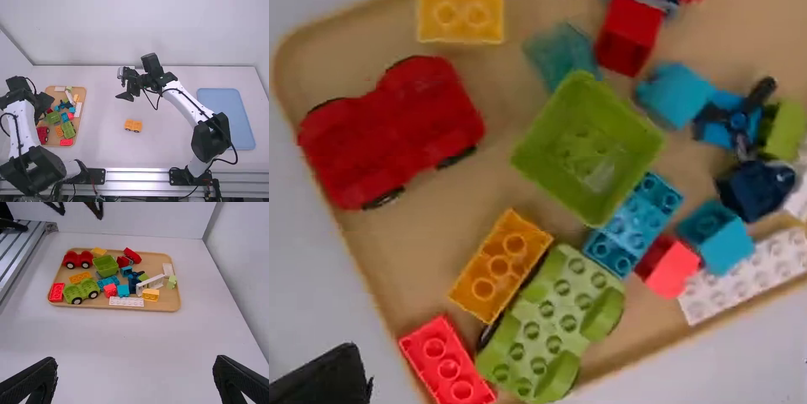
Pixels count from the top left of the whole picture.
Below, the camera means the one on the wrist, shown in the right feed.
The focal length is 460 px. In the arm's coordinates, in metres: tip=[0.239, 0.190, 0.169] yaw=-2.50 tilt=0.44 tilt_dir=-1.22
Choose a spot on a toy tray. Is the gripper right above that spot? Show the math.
Toy tray: pixel (414, 253)
Going straight down, the gripper lands at: (549, 247)
Offset right in the picture ≈ -0.084 m
Offset up in the picture ≈ -0.005 m
Picture right, in the arm's axes = (cos(yaw), sin(yaw)) = (cos(-2.50), sin(-2.50)) = (-0.801, -0.598)
Picture up, in the arm's axes = (-sin(yaw), cos(yaw)) = (0.598, -0.801)
Move = offset right × picture right + offset up × picture up = -0.084 × (-0.801, -0.598) + (-0.005) × (0.598, -0.801) = (0.064, 0.054) m
Target = tip + move = (0.239, 0.190) + (0.064, 0.054) = (0.303, 0.244) m
Length of the move = √(0.064² + 0.054²) = 0.084 m
Lined up (within 0.02 m)? 0.084 ≥ 0.02, so no
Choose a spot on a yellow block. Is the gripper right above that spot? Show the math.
Yellow block: pixel (460, 14)
Going straight down, the gripper lands at: (549, 247)
Offset right in the picture ≈ -0.049 m
Offset up in the picture ≈ 0.134 m
Picture right, in the arm's axes = (cos(yaw), sin(yaw)) = (cos(-2.50), sin(-2.50)) = (-0.801, -0.598)
Picture up, in the arm's axes = (-sin(yaw), cos(yaw)) = (0.598, -0.801)
Move = offset right × picture right + offset up × picture up = -0.049 × (-0.801, -0.598) + 0.134 × (0.598, -0.801) = (0.119, -0.078) m
Target = tip + move = (0.239, 0.190) + (0.119, -0.078) = (0.358, 0.112) m
Length of the move = √(0.119² + (-0.078)²) = 0.142 m
Lined up (within 0.02 m)? 0.142 ≥ 0.02, so no
